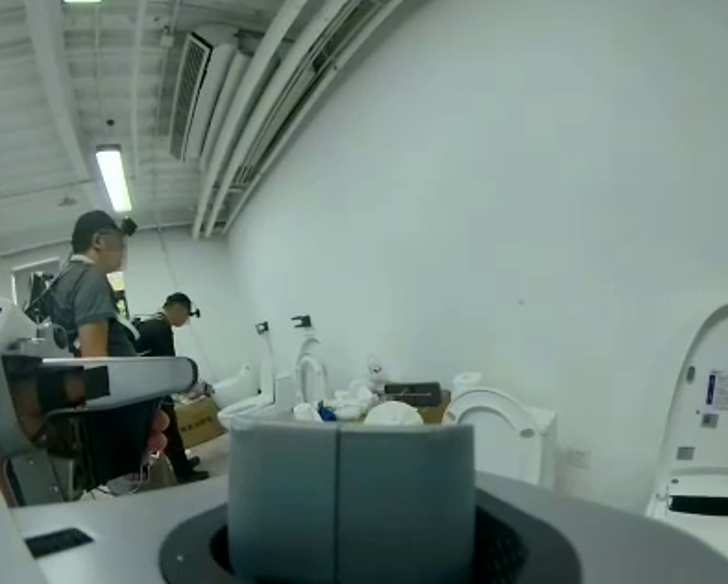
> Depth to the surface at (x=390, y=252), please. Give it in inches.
55.6 inches
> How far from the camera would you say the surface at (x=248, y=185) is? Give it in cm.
274.2 centimetres
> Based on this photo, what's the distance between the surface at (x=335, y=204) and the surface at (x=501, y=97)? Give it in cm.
111.3 centimetres
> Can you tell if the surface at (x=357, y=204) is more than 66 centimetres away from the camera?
Yes
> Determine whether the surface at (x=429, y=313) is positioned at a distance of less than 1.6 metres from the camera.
Yes
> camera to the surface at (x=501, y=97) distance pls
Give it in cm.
86.2 centimetres
